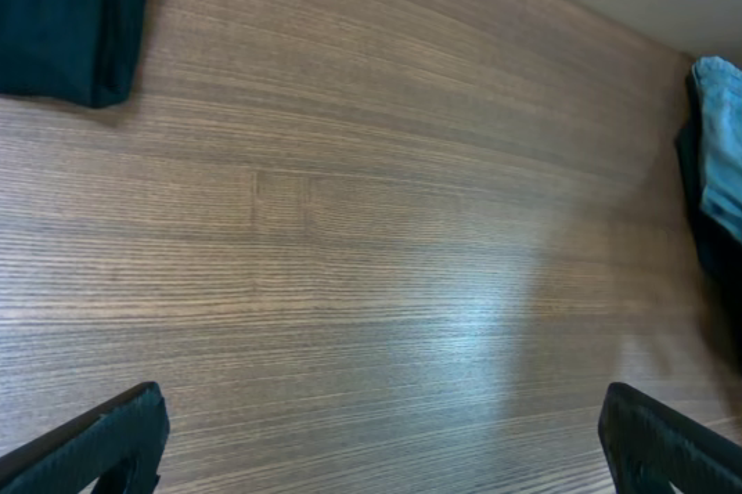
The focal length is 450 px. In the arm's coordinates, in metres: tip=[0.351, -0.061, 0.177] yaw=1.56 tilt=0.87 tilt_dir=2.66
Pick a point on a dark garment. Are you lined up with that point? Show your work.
Dark garment: at (33, 44)
Going straight down, the gripper lands at: (226, 390)
Error right in the image ~ -0.115 m
Error up in the image ~ 0.161 m
Image right, in the arm's axes = (cos(yaw), sin(yaw)) = (cos(1.56), sin(1.56)) = (0.011, 1.000)
Image up, in the arm's axes = (-sin(yaw), cos(yaw)) = (-1.000, 0.011)
Move = error right * image right + error up * image up = -0.115 * (0.011, 1.000) + 0.161 * (-1.000, 0.011) = (-0.162, -0.113) m
New position = tip + move = (0.351, -0.061) + (-0.162, -0.113) = (0.189, -0.174) m
Distance to move = sqrt((-0.162)**2 + (-0.113)**2) = 0.198 m
Lined up (within 0.02 m)? 0.198 >= 0.02, so no
